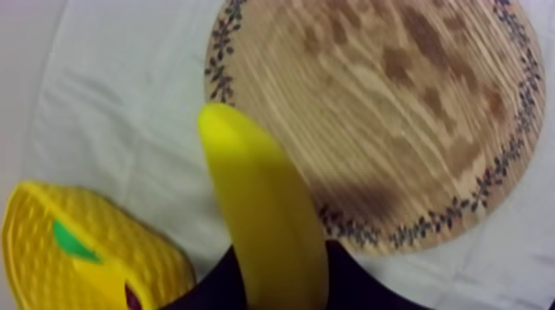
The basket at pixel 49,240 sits 33 cm from the camera.
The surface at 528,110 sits 23 cm from the camera.
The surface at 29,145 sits 37 cm from the camera.
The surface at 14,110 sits 32 cm from the camera.
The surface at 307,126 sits 29 cm from the camera.
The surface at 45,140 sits 39 cm from the camera.
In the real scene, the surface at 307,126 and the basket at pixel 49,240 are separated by 35 cm, point to point.
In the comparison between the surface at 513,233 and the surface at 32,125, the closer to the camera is the surface at 513,233.
